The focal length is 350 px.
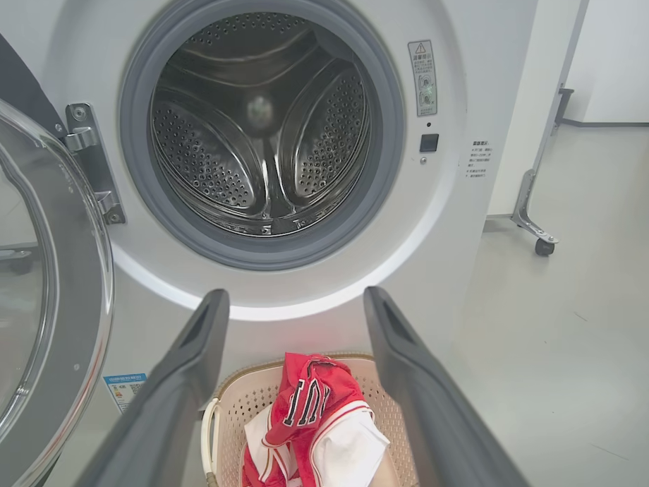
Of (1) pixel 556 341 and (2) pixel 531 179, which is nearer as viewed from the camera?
(1) pixel 556 341

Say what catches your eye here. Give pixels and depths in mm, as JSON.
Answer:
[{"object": "cream basket", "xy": [234, 413], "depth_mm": 495}, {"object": "white washing machine", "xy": [461, 221], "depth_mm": 471}, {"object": "red-and-white clothes", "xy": [312, 420], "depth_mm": 403}]

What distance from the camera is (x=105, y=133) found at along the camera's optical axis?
0.345 metres

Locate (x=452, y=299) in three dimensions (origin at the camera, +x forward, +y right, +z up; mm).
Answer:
(539, 190, -84)

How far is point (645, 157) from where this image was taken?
7.078ft

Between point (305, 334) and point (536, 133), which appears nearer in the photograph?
point (305, 334)

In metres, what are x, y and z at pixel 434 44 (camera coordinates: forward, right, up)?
(0.369, 0.115, 0.208)

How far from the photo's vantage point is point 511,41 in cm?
36.9

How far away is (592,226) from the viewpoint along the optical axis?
4.341 ft

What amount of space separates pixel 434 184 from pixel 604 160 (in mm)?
2212

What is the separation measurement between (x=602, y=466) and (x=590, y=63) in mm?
3209

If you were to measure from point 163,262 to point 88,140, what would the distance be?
175 millimetres

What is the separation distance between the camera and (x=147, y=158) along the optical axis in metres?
0.369

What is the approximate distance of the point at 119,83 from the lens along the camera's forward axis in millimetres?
326

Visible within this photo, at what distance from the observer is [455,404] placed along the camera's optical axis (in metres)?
0.067

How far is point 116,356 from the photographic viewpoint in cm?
47.8

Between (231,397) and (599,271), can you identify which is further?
(599,271)

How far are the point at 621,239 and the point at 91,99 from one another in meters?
1.532
